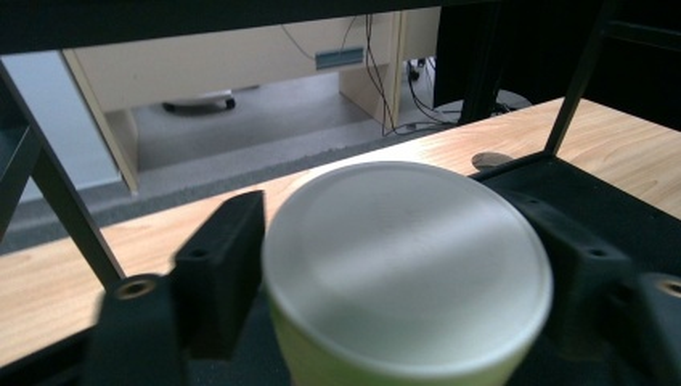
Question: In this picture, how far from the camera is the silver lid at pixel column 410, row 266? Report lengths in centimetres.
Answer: That's 6.7 cm.

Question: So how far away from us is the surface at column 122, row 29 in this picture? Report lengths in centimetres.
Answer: I'd estimate 13.3 cm.

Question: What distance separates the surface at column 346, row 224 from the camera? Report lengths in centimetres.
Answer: Depth: 7.6 cm.

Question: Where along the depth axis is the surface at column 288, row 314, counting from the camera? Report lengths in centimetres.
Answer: It's about 6.1 cm away.

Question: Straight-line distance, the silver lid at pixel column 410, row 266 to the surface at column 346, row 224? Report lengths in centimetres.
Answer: About 1.6 cm, straight-line.

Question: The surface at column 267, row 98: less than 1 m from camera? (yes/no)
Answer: no

